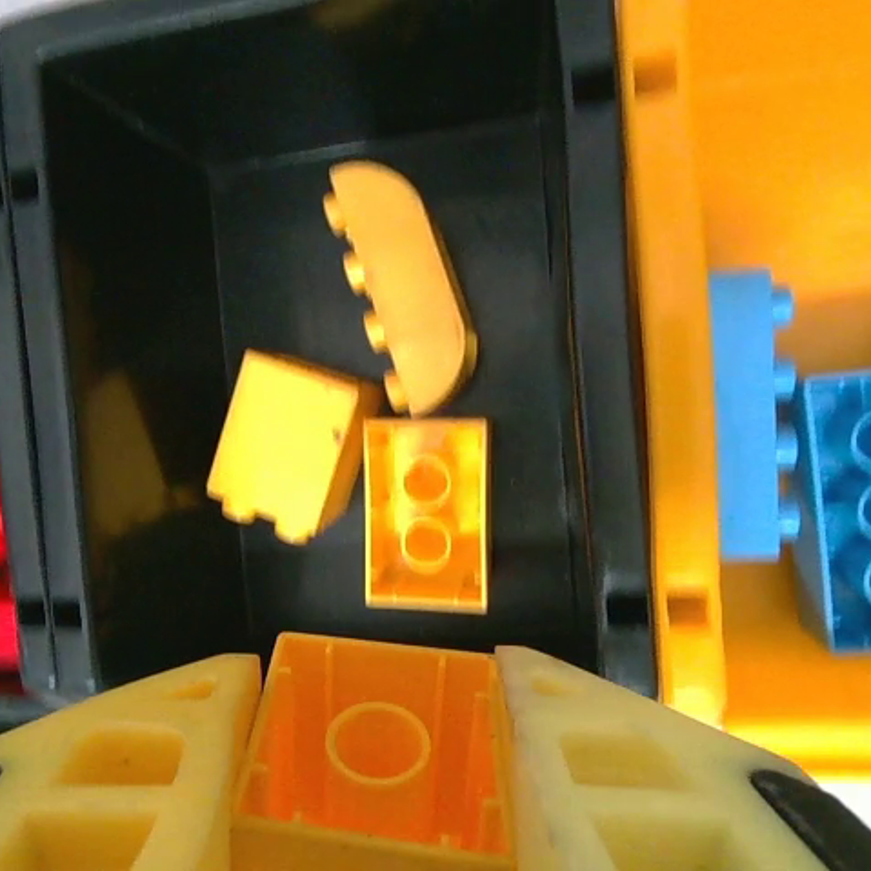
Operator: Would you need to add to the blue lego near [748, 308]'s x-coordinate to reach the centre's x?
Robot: no
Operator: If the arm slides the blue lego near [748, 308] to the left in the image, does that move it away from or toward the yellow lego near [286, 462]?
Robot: toward
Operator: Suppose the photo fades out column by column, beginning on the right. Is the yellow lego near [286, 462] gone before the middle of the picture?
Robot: no
